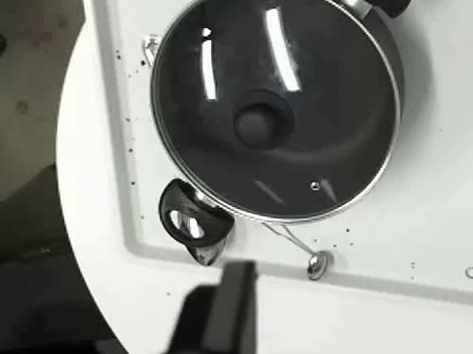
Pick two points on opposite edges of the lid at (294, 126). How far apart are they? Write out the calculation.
Actual span ~ 24.7 cm
Opposite edges: (200, 2), (350, 201)
Span in pixels = sqrt((350 - 200)**2 + (201 - 2)**2) = 249 px
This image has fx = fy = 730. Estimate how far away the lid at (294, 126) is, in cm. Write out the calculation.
Distance = focal length * actual span / span in pixels = 730 * 24.7 / 249 = 72.4 cm
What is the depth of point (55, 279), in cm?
133.3
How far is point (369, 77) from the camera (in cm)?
73.7
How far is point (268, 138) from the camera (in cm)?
64.9
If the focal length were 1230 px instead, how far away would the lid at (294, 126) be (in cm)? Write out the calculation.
Distance = focal length * actual span / span in pixels = 1230 * 24.7 / 249 = 122.0 cm
